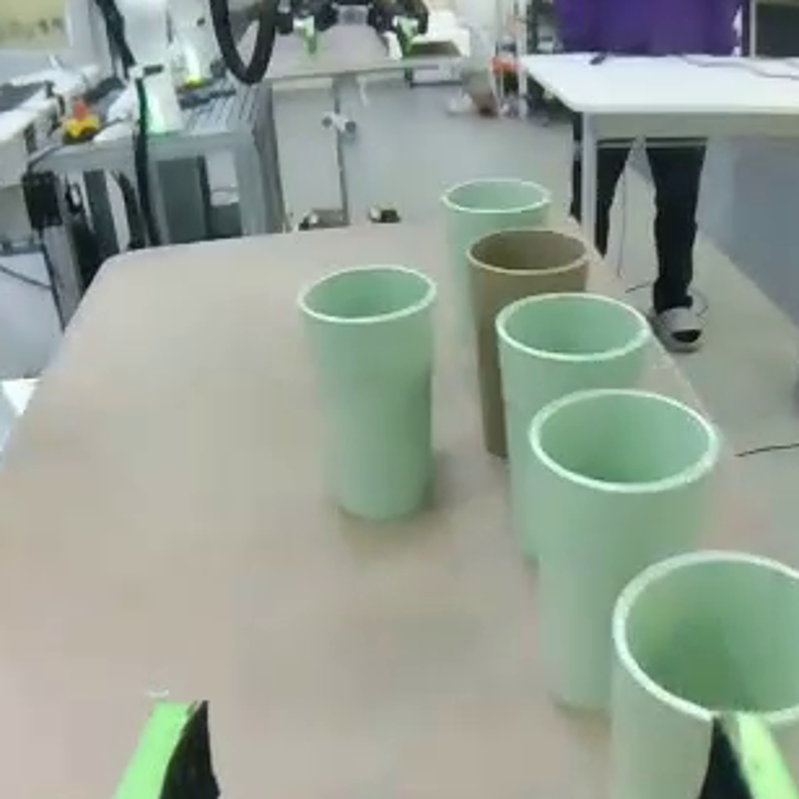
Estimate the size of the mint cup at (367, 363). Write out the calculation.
Actual size ≈ 17.3 cm
Edges: (367, 268), (367, 517)
Size in the image = 517 − 268 = 249 px
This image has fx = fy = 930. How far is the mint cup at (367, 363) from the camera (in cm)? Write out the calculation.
Distance from the camera = focal length × actual size ÷ size in the image = 930 × 17.3 ÷ 249 = 64.6 cm
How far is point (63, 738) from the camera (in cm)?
49.9
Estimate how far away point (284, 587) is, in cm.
60.1
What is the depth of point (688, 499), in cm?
40.5
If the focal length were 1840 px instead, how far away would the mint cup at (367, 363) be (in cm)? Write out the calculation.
Distance from the camera = focal length × actual size ÷ size in the image = 1840 × 17.3 ÷ 249 = 127.8 cm
